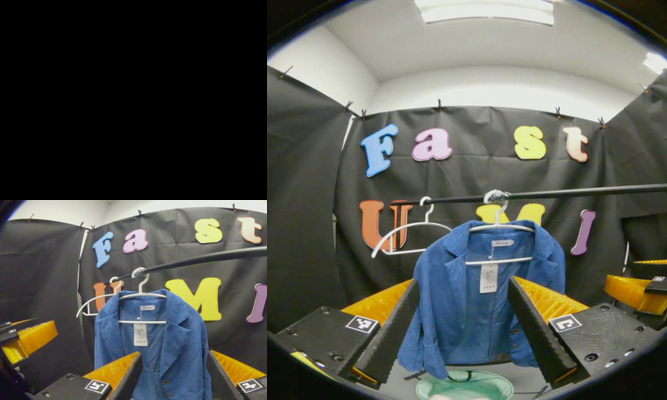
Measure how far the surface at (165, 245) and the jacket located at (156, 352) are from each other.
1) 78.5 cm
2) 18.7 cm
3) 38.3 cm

1

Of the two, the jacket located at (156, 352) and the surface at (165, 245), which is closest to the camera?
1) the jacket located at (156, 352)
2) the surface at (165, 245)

1

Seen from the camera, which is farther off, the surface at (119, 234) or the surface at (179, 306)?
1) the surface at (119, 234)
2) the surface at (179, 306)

1

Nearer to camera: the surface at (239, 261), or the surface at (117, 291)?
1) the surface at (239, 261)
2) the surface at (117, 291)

1

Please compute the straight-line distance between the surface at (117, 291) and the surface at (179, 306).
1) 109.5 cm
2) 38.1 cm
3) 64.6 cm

3

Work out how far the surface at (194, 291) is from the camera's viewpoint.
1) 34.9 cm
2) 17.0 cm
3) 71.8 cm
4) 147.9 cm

3

